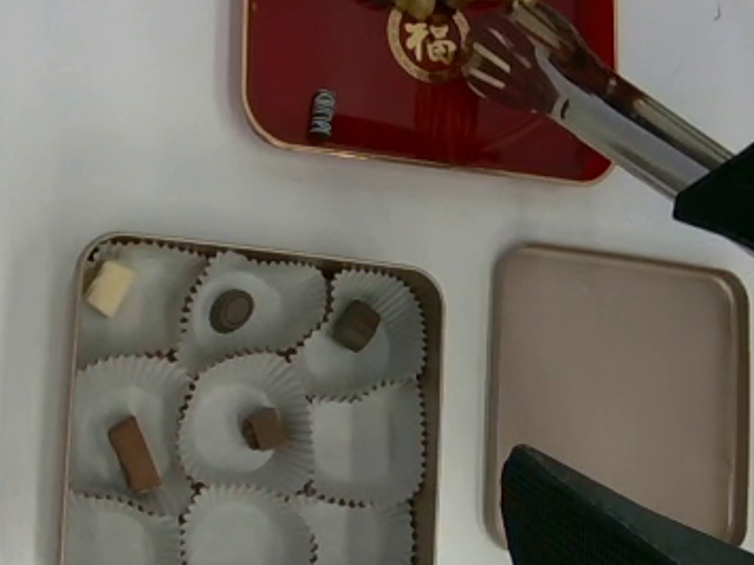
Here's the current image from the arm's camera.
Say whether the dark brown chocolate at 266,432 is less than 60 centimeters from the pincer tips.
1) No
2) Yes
2)
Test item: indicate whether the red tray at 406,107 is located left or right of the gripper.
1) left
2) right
2)
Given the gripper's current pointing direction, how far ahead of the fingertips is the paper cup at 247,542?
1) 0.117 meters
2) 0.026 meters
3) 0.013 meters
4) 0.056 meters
1)
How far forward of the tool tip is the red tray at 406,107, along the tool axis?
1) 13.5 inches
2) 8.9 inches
1)
